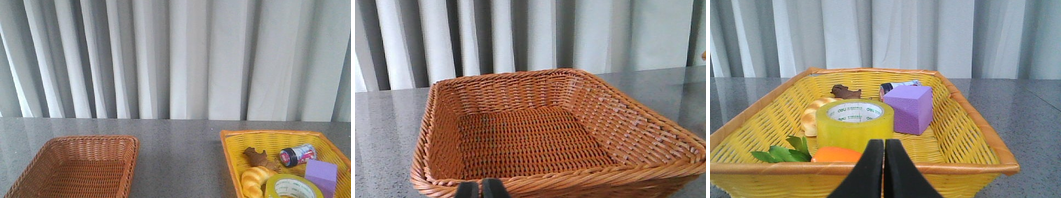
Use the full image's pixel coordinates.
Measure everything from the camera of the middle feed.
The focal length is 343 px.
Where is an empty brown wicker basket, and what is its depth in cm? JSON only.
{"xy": [556, 174], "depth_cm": 24.4}
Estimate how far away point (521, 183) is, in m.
0.237
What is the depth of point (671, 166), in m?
0.249
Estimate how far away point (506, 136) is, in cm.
45.1
